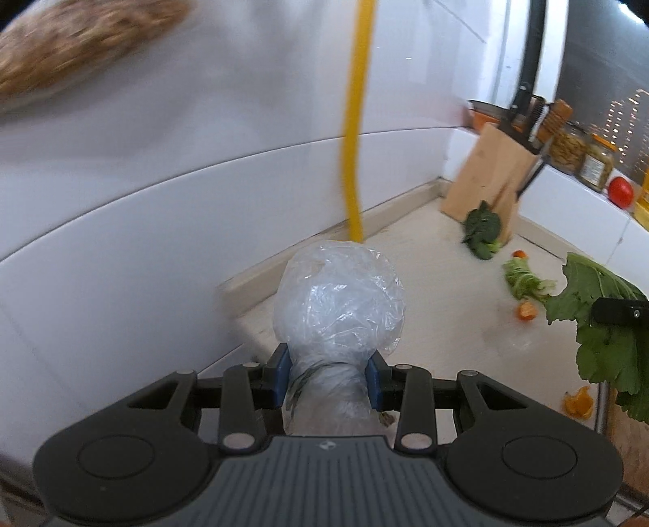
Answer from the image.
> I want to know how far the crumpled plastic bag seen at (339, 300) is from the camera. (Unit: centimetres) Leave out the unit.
13.9
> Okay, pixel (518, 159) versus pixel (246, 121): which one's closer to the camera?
pixel (246, 121)
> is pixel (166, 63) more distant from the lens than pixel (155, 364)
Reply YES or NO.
NO
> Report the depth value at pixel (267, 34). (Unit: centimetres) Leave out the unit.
19.2
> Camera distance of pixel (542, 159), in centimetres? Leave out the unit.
39.6
